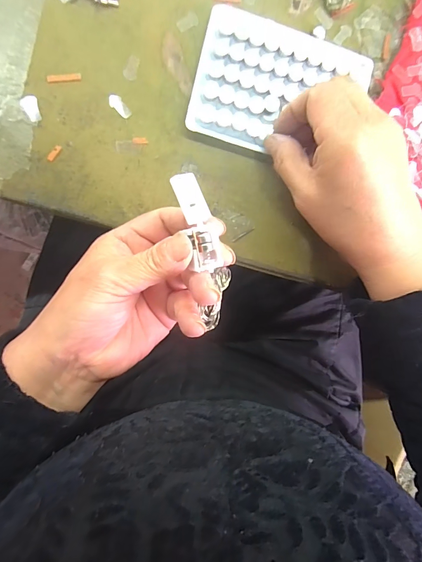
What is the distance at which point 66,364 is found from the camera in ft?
0.619

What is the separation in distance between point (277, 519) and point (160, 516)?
4.8cm

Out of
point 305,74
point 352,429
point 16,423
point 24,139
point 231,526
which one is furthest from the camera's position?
point 352,429

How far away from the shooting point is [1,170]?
215 mm

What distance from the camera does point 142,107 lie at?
23.3 centimetres

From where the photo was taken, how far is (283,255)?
0.832 feet

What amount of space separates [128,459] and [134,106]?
225mm

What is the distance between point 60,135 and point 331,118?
177 mm

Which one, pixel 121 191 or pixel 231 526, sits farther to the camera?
pixel 121 191

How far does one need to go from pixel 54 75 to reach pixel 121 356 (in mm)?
196

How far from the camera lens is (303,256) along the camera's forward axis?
0.839 feet

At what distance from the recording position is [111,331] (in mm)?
188

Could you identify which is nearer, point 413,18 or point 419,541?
point 419,541

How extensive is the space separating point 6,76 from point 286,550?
306 mm

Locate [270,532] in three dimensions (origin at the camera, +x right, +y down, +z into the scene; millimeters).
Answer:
(24, 102, 132)

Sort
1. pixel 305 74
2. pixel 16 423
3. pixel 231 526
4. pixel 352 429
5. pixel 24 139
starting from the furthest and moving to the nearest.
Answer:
1. pixel 352 429
2. pixel 305 74
3. pixel 24 139
4. pixel 16 423
5. pixel 231 526

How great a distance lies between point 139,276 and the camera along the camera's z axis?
17.9 centimetres

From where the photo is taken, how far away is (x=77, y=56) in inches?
8.78

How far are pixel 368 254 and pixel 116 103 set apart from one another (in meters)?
0.200

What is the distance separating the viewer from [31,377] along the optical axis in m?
0.188

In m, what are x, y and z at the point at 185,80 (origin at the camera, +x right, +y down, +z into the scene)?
(-0.018, -0.148, 0.237)

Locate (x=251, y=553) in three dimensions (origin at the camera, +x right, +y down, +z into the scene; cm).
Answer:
(1.6, 10.5, 12.6)

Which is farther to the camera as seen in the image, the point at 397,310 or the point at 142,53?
the point at 142,53
